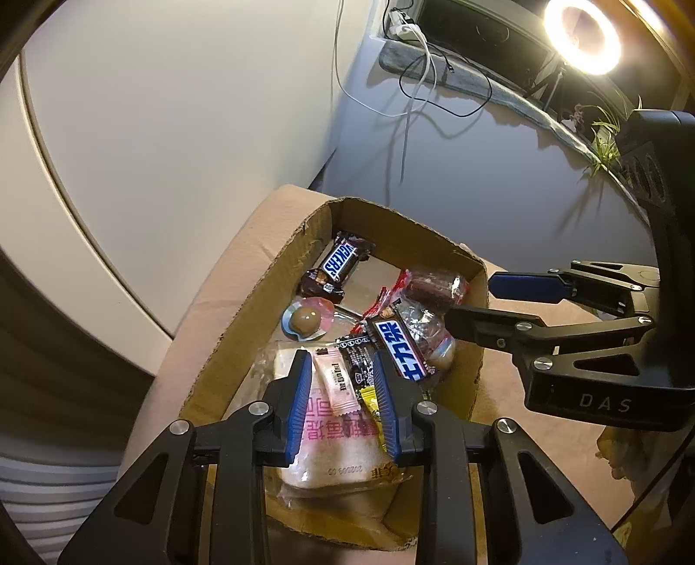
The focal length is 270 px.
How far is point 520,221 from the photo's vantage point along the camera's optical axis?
25.44 inches

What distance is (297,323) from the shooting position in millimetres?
220

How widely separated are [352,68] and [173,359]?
605 mm

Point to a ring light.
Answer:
(582, 37)

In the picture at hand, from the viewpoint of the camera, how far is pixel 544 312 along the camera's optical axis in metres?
0.306

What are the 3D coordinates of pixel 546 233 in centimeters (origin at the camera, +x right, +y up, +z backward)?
(62.3, 17.1, -63.4)

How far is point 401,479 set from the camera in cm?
14.5

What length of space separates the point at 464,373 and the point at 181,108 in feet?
0.920

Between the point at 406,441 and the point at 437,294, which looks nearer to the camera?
the point at 406,441

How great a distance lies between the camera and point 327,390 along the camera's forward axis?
0.167 metres

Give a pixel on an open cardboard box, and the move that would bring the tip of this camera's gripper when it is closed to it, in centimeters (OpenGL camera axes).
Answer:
(260, 304), offset (-6.0, 2.3, -5.7)

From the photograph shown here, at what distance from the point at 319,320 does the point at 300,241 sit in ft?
0.228

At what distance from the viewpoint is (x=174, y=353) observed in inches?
7.79

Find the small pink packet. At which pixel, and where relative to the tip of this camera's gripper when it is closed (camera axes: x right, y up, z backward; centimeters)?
[336,383], offset (-0.4, -2.8, -4.0)

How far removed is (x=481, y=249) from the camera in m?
0.776

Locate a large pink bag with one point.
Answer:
(329,439)

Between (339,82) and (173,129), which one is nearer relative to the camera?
(173,129)

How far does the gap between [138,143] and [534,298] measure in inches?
10.10

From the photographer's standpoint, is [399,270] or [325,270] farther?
[399,270]

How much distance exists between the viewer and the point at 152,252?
153mm

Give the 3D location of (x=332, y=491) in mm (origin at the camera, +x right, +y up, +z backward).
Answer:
(-7, -131, -137)
